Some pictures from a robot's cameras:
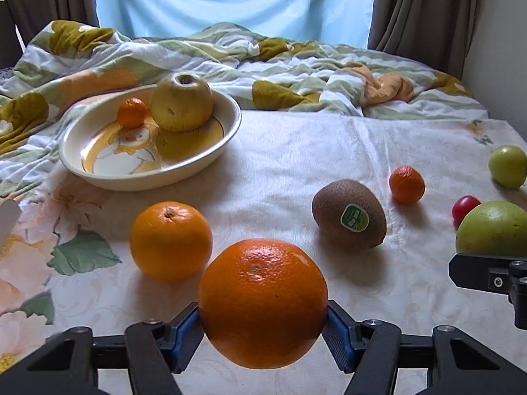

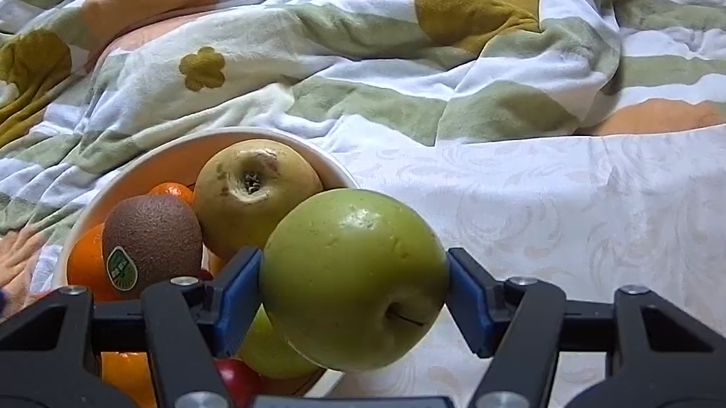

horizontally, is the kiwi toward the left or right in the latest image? left
